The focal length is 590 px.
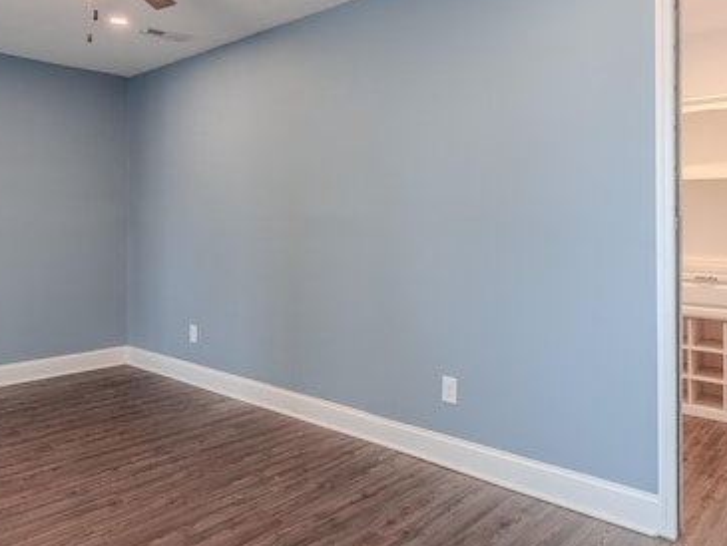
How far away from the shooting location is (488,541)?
2.48 m

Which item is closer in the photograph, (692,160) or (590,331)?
(590,331)

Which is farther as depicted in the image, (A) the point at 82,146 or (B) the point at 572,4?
(A) the point at 82,146

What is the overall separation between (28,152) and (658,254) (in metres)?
4.58

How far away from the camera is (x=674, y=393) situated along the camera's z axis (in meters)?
2.44

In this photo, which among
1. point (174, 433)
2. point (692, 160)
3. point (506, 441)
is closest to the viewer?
point (506, 441)

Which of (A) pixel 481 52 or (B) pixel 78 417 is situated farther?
(B) pixel 78 417

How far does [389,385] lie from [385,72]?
1796mm

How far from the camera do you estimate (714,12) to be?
3.66 m

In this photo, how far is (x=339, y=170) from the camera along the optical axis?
3.60m

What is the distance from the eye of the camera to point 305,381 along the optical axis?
388cm

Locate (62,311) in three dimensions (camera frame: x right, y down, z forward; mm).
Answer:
(-2524, 309, 4930)

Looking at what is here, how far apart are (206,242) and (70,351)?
5.25 ft

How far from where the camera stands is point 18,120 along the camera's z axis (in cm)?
455

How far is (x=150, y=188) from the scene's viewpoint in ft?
16.5

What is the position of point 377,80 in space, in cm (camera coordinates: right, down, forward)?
(8, -113, 335)

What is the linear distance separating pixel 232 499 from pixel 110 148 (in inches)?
140

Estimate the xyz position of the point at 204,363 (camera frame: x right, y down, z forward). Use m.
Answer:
(-1.24, 0.68, 4.61)

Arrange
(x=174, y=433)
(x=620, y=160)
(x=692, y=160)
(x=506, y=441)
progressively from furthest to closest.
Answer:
(x=692, y=160)
(x=174, y=433)
(x=506, y=441)
(x=620, y=160)

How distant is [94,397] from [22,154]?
6.64 feet

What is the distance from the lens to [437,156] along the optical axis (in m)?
3.10

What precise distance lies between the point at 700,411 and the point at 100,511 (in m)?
3.60

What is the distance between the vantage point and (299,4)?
3451mm
